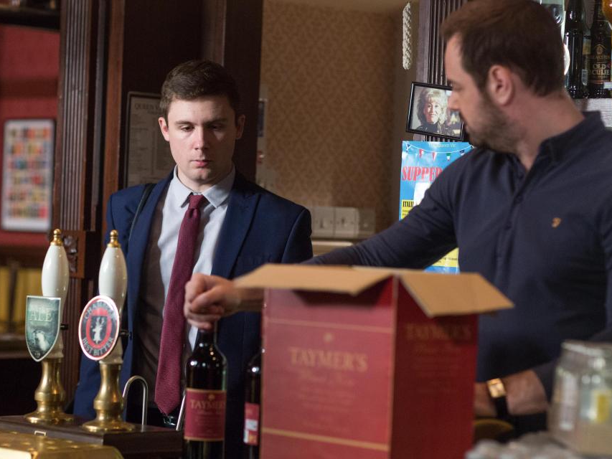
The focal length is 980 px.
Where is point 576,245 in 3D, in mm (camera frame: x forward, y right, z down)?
(1740, 484, 29)

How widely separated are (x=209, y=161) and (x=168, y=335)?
0.51 meters

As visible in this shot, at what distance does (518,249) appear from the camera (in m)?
1.81

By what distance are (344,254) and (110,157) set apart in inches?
95.8

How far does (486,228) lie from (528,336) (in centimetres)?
23

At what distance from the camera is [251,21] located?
439 cm

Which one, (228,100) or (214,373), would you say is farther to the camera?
(228,100)

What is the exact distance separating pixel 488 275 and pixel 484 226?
98mm

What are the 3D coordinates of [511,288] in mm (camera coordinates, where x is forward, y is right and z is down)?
(1806, 381, 110)

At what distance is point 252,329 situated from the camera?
2617 millimetres

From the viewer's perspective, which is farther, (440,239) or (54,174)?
(54,174)

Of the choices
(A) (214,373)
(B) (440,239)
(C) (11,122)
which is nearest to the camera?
(A) (214,373)

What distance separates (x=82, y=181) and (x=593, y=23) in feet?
7.38

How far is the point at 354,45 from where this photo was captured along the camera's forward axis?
7.69 meters

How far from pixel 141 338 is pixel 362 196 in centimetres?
529

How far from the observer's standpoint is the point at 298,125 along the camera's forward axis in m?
7.46

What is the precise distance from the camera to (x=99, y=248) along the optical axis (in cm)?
425

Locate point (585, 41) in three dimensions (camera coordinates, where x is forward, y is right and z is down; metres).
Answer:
(3.17, 0.91, -0.61)

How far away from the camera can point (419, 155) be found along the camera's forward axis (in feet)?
9.79

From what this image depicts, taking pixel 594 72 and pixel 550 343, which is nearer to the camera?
pixel 550 343

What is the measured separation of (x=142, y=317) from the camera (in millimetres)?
2631

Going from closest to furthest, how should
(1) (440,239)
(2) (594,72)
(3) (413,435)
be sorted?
1. (3) (413,435)
2. (1) (440,239)
3. (2) (594,72)

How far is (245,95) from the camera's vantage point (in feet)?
14.4
